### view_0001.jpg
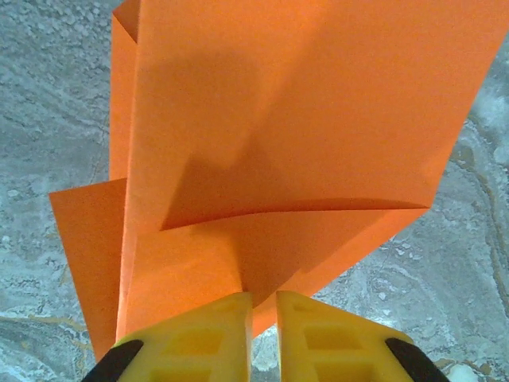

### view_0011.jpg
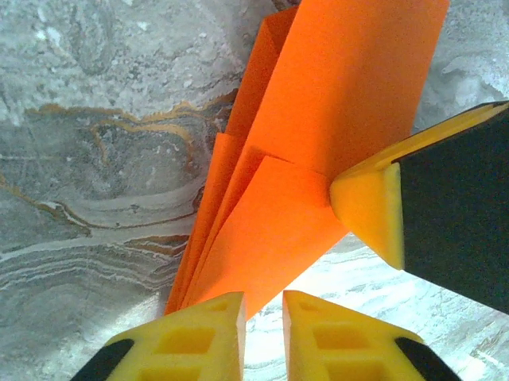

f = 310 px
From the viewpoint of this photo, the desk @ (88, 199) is nine centimetres away.
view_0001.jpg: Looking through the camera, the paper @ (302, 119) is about eight centimetres away.
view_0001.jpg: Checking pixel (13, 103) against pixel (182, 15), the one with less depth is pixel (182, 15).
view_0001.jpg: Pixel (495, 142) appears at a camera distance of eleven centimetres.
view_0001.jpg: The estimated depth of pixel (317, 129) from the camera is eight centimetres.
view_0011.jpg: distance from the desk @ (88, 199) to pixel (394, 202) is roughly nine centimetres
